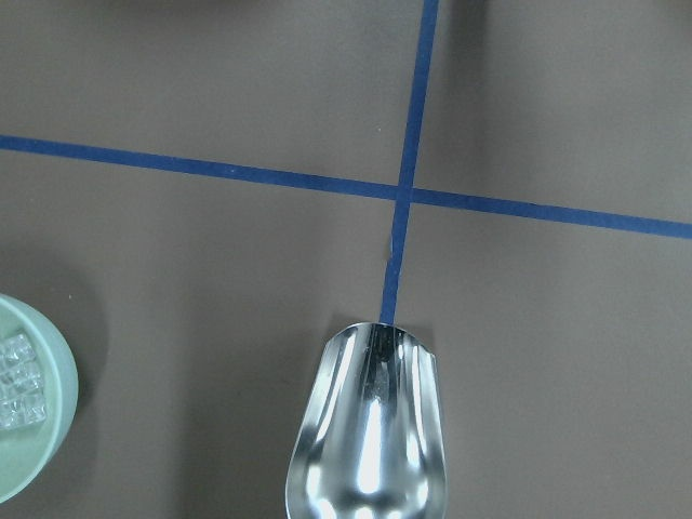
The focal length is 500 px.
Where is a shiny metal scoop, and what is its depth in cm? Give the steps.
Position in the image: (369, 453)
Opposite edges: (303, 421), (439, 421)
Span in pixels = 439 - 303 = 136 px
Real span ≈ 8.7 cm
Depth = focal length · real span / span in pixels = 500 · 8.7 / 136 = 32.0 cm
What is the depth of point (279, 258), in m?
0.341
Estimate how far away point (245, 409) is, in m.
0.341
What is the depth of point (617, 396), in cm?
33.3
